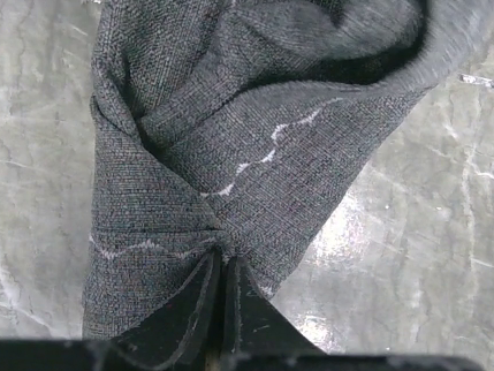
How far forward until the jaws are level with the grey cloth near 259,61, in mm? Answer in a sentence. The approach depth from the fingertips to the grey cloth is about 39 millimetres.
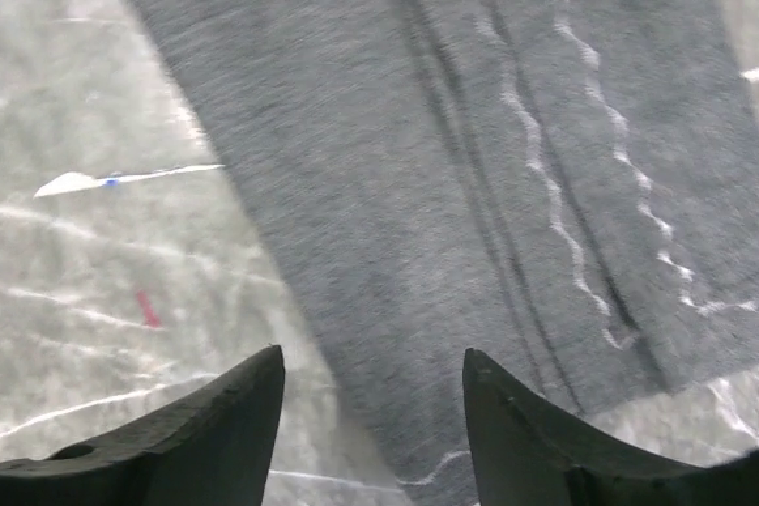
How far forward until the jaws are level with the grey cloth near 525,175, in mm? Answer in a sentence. The approach depth from the fingertips to the grey cloth is about 70 millimetres.
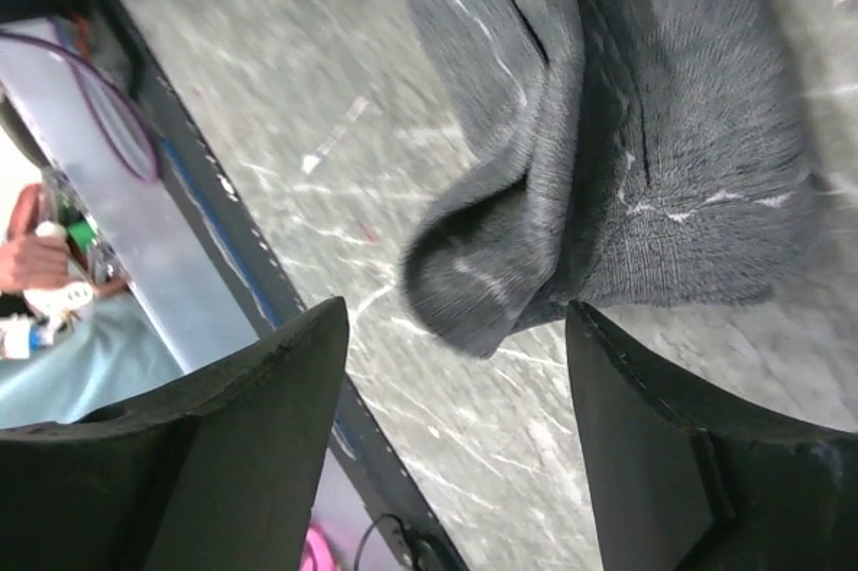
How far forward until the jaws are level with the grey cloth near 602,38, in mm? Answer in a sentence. The approach depth from the fingertips to the grey cloth near 602,38 is about 62 millimetres.
